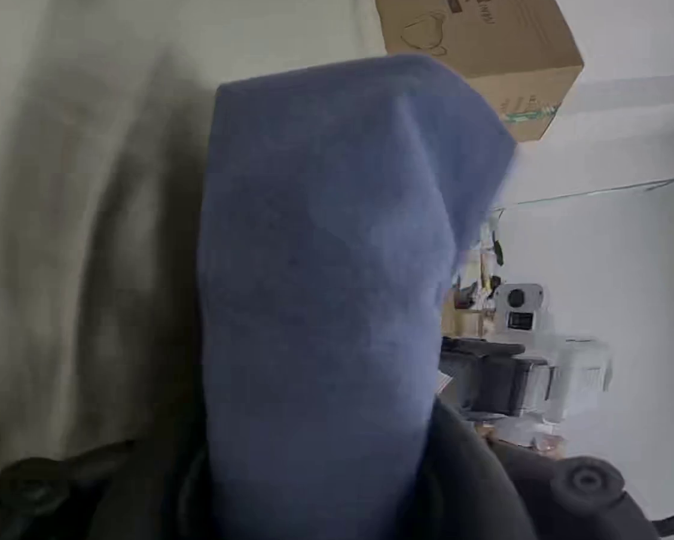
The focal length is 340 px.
closer to viewer the spot at (231, 272) vs the spot at (536, 223) - the spot at (231, 272)
the spot at (606, 152) or the spot at (393, 249) farther away - the spot at (606, 152)
farther target (the spot at (576, 2), the spot at (360, 345)) - the spot at (576, 2)
line length the spot at (231, 272) to the spot at (536, 223) - 355.4cm
viewer distance to the spot at (473, 132) - 6.5cm
measured distance the spot at (393, 249) to the spot at (360, 345) - 1.8cm
